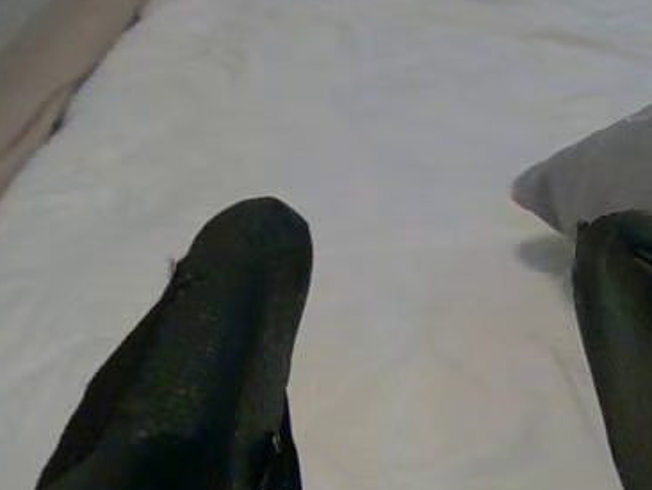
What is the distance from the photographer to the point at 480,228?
41.8 centimetres

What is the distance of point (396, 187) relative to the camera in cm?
47.3

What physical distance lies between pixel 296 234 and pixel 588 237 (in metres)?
0.04

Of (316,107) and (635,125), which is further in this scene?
(316,107)

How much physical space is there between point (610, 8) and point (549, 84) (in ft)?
0.48

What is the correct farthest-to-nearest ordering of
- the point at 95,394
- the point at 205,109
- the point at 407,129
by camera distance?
the point at 205,109, the point at 407,129, the point at 95,394

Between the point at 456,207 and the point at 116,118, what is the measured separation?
359 millimetres

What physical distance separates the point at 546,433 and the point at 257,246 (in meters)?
0.25

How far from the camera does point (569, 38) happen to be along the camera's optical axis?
1.934 ft

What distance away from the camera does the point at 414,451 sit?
31.3 cm

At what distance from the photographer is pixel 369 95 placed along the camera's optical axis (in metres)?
0.59

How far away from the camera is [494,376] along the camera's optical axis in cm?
33.3

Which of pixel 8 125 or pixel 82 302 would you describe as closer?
pixel 82 302

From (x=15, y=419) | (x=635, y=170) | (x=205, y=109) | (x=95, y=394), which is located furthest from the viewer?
(x=205, y=109)

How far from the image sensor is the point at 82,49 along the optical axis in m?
0.78

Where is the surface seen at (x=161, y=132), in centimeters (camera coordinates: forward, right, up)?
(61.7, -13.8, 9.4)

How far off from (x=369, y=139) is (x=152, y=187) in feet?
0.54

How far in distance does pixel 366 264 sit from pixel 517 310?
94mm

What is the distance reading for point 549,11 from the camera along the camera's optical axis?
640 millimetres

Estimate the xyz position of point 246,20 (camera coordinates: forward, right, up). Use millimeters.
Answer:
(792, -87, 246)

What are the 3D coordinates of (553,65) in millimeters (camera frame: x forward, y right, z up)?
(559, 180, 143)

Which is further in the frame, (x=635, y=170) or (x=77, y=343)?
(x=77, y=343)

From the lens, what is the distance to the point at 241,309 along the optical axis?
74 mm
